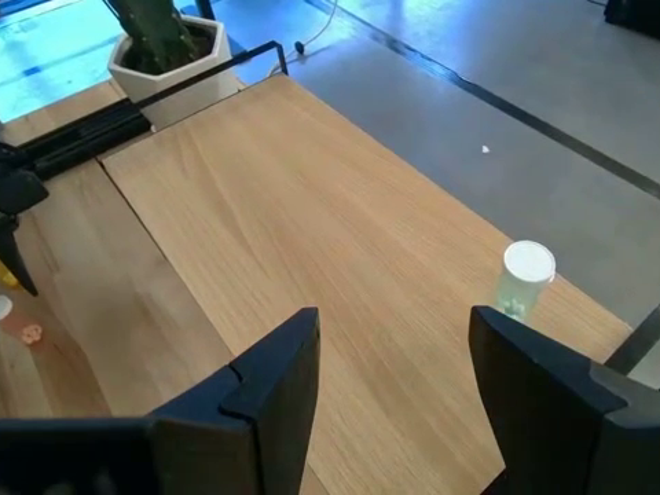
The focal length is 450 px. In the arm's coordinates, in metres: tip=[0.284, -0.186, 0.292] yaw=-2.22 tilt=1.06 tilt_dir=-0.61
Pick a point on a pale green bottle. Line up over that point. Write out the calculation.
Pale green bottle: at (524, 279)
Spot straight below the gripper: (401, 477)
Gap right in the picture ≈ 0.067 m
Gap up in the picture ≈ 0.077 m
Picture right, in the arm's axes = (cos(yaw), sin(yaw)) = (cos(-2.22), sin(-2.22)) = (-0.605, -0.797)
Picture up, in the arm's axes = (-sin(yaw), cos(yaw)) = (0.797, -0.605)
Move = gap right × picture right + gap up × picture up = 0.067 × (-0.605, -0.797) + 0.077 × (0.797, -0.605) = (0.021, -0.100) m
New position = tip + move = (0.284, -0.186) + (0.021, -0.100) = (0.305, -0.286) m
Distance to move = √(0.021² + (-0.100)²) = 0.102 m
Lined up to begin with (within 0.02 m)? 0.102 ≥ 0.02, so no
